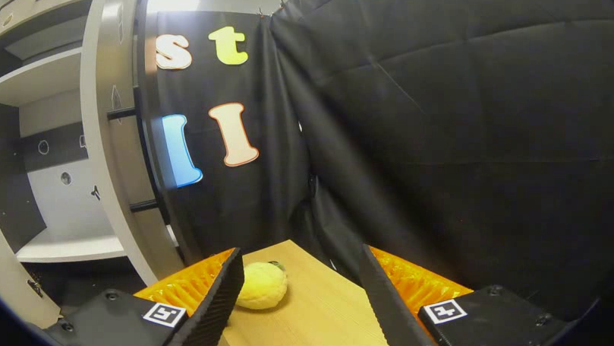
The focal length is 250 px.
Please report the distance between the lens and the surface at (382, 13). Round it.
24 in
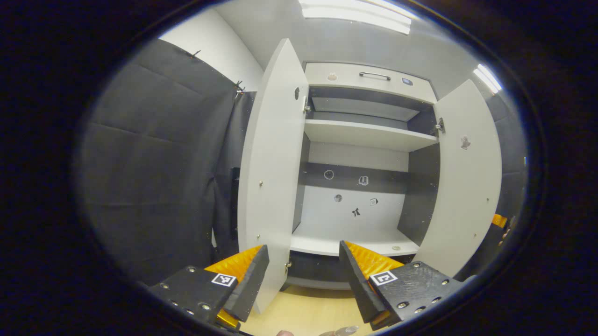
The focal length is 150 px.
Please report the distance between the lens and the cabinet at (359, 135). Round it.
20 in
